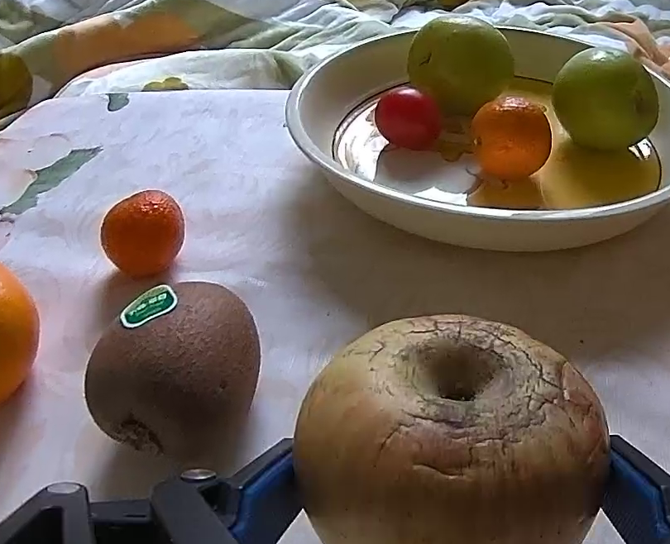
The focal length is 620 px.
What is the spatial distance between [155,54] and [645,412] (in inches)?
34.51

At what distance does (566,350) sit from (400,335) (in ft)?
0.309

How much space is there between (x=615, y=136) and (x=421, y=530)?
22.3cm

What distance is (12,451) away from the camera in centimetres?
19.0

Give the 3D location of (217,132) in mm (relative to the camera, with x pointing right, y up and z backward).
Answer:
(-68, 77, -336)

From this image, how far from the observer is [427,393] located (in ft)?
0.385

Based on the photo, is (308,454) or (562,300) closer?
(308,454)

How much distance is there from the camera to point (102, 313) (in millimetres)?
236

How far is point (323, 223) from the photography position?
26.3cm

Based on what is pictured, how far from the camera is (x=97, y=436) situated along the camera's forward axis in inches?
7.55

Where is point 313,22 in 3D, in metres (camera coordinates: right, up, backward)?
(-0.044, 0.374, -0.878)

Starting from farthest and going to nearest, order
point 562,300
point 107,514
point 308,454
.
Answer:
point 562,300 → point 308,454 → point 107,514

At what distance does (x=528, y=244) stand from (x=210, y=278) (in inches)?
4.85

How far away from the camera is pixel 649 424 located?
0.563 feet

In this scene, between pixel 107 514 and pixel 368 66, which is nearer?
pixel 107 514

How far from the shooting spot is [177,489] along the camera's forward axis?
0.098 m

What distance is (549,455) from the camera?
104 millimetres

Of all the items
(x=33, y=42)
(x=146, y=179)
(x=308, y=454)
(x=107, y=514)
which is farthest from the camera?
(x=33, y=42)

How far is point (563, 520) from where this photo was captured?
0.103 m

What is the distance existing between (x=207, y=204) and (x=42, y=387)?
115 millimetres

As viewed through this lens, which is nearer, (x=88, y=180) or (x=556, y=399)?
(x=556, y=399)

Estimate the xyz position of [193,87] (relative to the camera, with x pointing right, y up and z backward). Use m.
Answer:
(-0.182, 0.229, -0.738)

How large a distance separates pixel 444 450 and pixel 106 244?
179 mm
